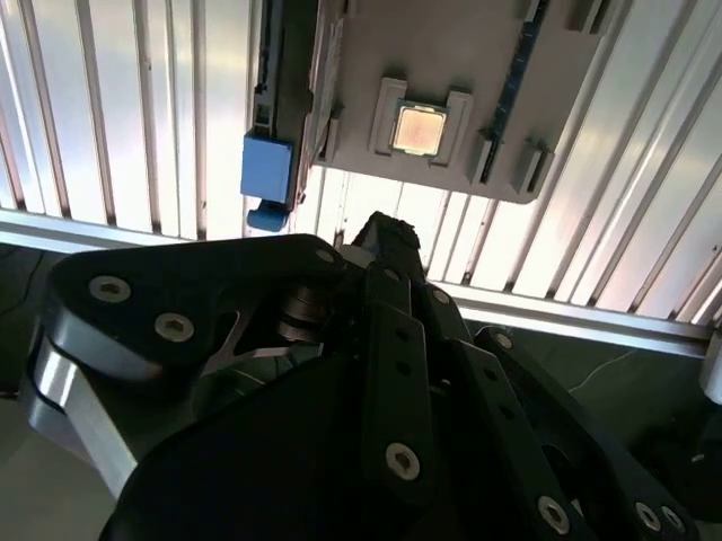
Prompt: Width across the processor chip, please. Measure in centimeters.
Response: 3.3 centimeters

